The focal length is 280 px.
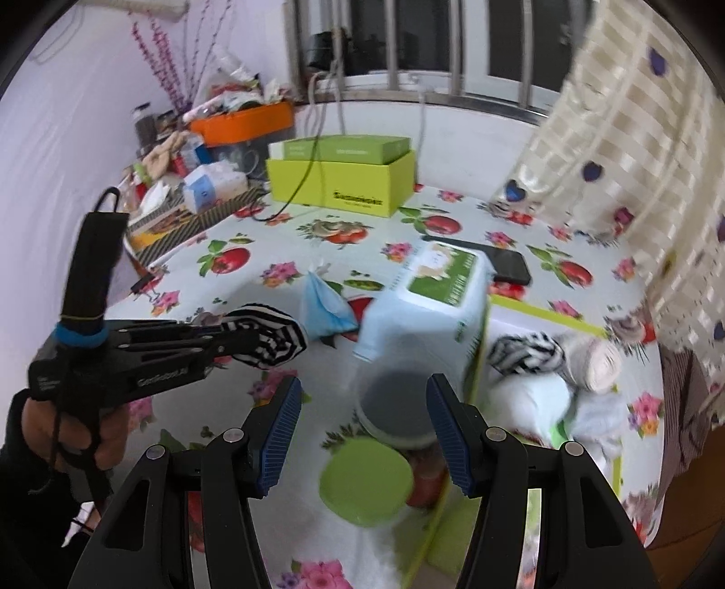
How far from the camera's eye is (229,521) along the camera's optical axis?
0.143ft

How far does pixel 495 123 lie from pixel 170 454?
1.995ft

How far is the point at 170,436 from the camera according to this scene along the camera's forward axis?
0.199 metres

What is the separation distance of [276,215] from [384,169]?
0.222m

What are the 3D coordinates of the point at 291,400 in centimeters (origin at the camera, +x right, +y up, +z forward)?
(-2.8, -3.6, 10.4)

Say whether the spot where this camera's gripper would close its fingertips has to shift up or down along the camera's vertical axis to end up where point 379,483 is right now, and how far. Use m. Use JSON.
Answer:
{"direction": "down", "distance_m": 0.059}

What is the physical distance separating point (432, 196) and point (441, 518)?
0.556 meters

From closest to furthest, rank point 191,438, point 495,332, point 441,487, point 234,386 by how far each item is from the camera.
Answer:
point 441,487, point 191,438, point 234,386, point 495,332

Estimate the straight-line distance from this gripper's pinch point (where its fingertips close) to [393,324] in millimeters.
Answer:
101

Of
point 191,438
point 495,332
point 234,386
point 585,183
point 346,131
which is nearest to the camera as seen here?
point 191,438

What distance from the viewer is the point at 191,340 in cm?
16.3

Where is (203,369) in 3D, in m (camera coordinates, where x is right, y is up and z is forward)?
(-0.095, -0.037, 0.145)

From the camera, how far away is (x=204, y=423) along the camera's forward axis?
0.213 m

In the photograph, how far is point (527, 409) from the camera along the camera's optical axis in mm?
167

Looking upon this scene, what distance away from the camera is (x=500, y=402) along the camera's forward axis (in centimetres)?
18.1

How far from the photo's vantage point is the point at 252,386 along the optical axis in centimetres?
24.4

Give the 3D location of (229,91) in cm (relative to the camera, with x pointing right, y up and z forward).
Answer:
(-34.0, 55.6, 49.4)

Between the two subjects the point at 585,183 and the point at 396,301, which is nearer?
the point at 396,301

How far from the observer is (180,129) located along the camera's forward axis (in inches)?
23.79

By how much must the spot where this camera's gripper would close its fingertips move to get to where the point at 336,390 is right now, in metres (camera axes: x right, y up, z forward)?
(-0.023, -0.037, 0.111)

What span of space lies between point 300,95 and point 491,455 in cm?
77.7

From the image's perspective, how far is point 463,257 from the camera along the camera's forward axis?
10.26 inches

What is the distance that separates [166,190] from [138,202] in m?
0.111

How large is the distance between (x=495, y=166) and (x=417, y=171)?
6.92 inches

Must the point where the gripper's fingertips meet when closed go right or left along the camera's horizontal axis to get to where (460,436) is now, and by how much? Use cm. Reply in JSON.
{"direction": "right", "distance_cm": 3.0}

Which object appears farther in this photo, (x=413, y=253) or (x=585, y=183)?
(x=585, y=183)

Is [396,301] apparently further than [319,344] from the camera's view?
No
